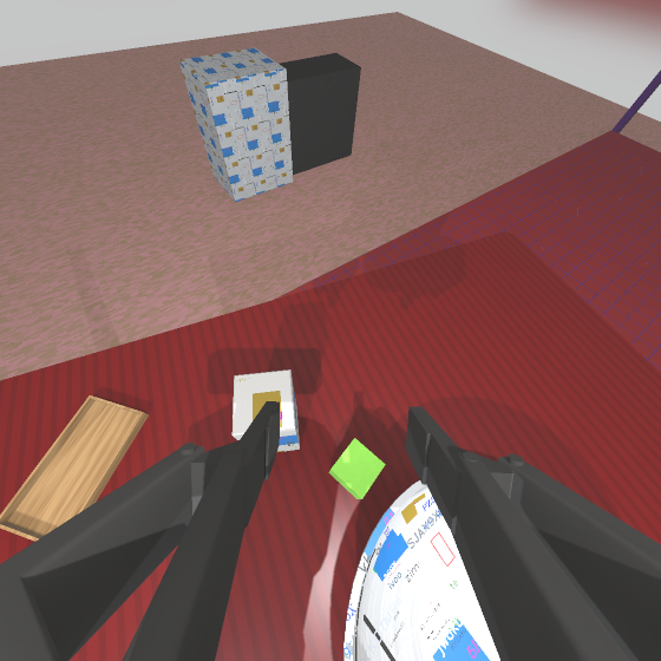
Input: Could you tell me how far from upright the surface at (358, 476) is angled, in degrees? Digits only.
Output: 90
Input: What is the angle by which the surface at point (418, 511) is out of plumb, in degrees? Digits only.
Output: 47
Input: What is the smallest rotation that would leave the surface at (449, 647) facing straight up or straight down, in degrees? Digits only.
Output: 0
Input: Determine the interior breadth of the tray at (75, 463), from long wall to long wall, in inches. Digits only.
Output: 2
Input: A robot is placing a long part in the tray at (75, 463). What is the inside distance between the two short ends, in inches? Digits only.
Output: 4
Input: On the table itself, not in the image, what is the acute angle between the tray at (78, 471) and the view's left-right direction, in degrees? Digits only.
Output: 74
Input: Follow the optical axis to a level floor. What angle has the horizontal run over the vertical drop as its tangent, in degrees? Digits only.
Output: 31
